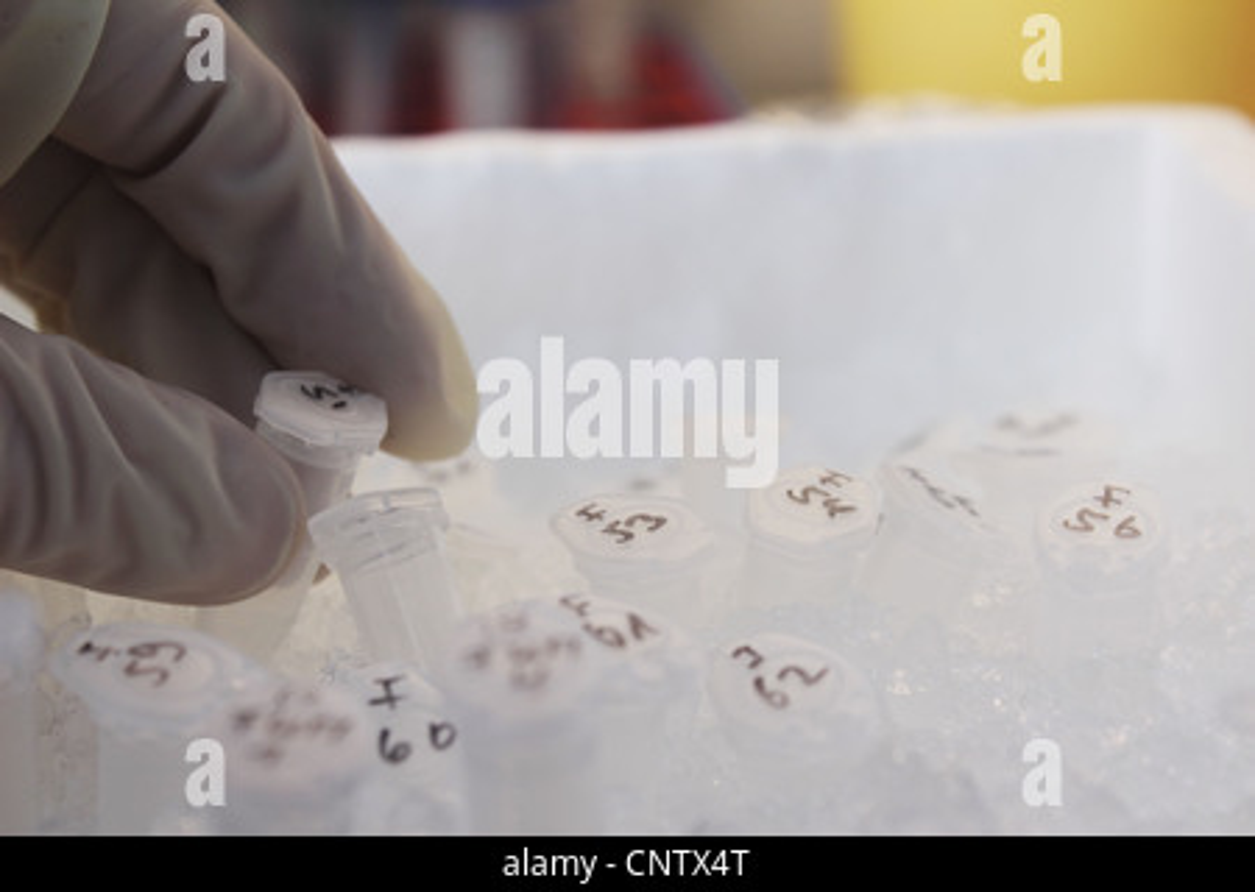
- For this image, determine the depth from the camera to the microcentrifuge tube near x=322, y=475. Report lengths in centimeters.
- Roughly 23.2 cm from the viewpoint.
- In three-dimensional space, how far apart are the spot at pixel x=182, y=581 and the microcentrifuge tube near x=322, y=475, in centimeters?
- I'd say 2.0 cm.
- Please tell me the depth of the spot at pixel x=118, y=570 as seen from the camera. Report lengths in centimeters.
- That's 21.5 cm.
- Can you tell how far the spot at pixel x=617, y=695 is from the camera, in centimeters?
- Maybe 19.3 cm.
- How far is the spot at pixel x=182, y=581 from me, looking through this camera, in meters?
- 0.218 m, roughly.
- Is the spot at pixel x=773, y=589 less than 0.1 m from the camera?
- no
